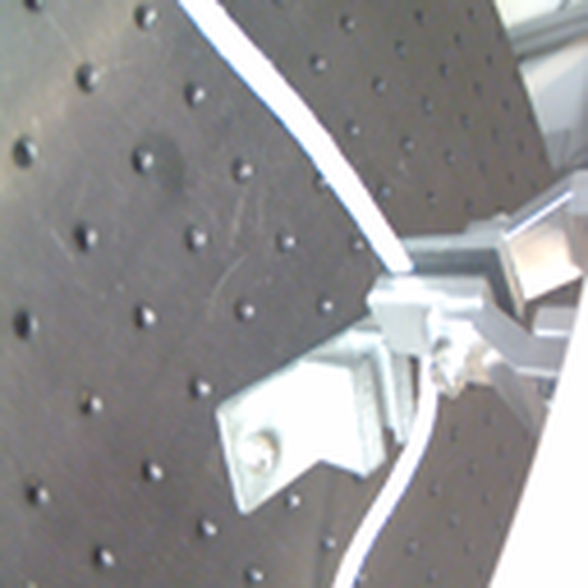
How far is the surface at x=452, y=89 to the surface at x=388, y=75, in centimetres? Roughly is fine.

5 centimetres

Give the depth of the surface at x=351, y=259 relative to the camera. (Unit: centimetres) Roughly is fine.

20 centimetres

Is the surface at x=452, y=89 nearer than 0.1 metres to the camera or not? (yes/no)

No

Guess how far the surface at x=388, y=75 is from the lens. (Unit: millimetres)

212 millimetres

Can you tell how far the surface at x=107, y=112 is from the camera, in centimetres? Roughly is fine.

14 centimetres

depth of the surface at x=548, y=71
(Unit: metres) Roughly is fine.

0.76 metres

